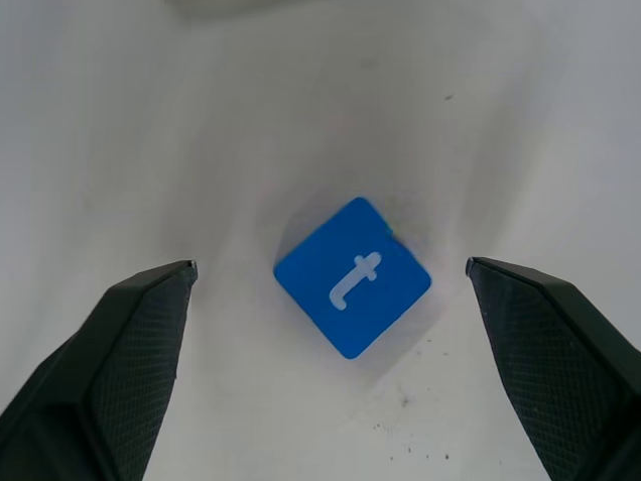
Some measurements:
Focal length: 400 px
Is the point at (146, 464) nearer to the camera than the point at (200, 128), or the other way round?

The point at (146, 464).

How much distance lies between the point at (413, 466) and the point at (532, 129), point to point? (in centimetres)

~11.0cm.

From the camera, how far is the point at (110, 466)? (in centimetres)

~6.0cm.

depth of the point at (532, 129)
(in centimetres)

~12.5cm.

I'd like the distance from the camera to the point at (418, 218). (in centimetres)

~11.8cm.

